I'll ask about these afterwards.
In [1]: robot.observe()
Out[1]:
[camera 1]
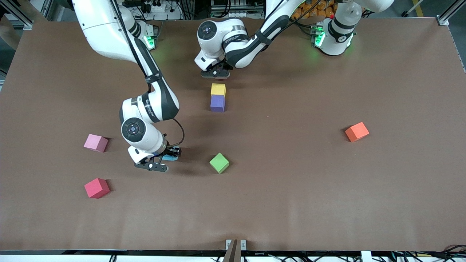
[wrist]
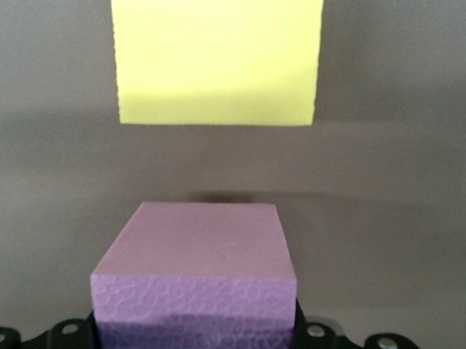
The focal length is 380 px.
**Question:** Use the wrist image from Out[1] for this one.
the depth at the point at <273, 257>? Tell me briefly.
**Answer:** It's about 12cm away.

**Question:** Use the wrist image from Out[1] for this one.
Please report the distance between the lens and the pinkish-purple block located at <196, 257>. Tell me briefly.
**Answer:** Roughly 12cm from the viewpoint.

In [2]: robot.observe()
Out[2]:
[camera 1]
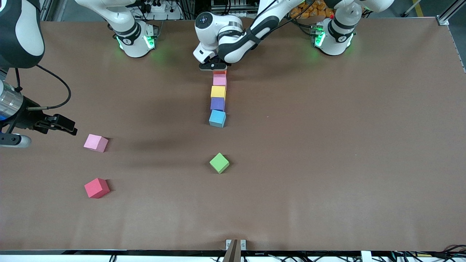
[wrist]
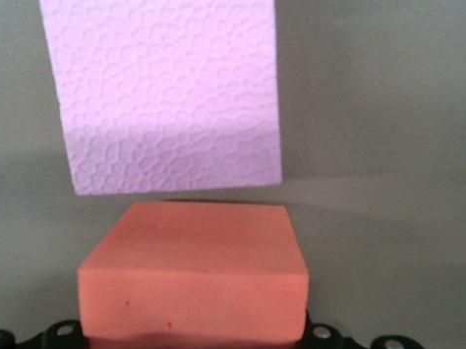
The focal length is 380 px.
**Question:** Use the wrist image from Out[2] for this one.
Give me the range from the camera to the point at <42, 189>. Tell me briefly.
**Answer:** The camera is 18cm from the point at <42, 189>.

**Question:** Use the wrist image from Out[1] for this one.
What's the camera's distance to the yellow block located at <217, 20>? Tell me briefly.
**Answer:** Maybe 11cm.

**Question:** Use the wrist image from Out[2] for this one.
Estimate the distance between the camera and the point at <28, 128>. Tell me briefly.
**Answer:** It's about 17cm away.

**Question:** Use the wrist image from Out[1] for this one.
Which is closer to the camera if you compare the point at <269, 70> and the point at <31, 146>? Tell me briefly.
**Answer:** That would be the point at <269, 70>.

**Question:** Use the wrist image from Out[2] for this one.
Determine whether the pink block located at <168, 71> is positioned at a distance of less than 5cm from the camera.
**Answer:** No

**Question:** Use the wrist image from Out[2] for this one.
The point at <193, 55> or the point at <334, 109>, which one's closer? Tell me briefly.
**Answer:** The point at <193, 55> is nearer.

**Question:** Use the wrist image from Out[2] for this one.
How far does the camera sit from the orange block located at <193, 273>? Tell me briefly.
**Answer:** About 10cm.

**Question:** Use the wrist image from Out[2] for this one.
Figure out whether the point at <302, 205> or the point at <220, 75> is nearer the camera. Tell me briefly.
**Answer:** the point at <220, 75>

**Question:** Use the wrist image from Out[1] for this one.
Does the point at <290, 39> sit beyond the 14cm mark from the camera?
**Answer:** No

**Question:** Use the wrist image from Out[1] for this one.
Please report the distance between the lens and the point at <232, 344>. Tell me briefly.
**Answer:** Maybe 11cm.

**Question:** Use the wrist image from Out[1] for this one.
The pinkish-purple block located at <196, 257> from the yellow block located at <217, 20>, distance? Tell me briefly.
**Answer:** Roughly 7cm in a straight line.

